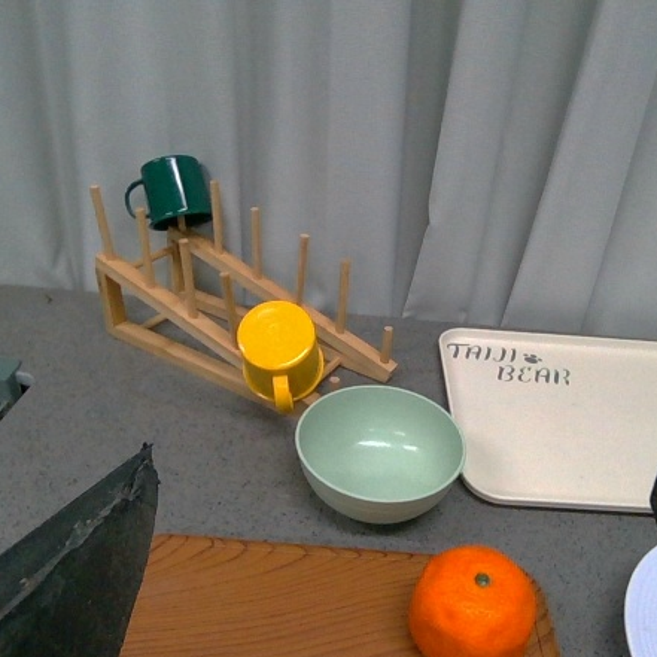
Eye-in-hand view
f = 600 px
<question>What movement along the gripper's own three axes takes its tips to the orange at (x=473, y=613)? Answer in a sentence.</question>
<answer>Reaching the orange at (x=473, y=613) means the fingers travel 6.1 cm to the right, 21.6 cm down and 13.7 cm forward.</answer>
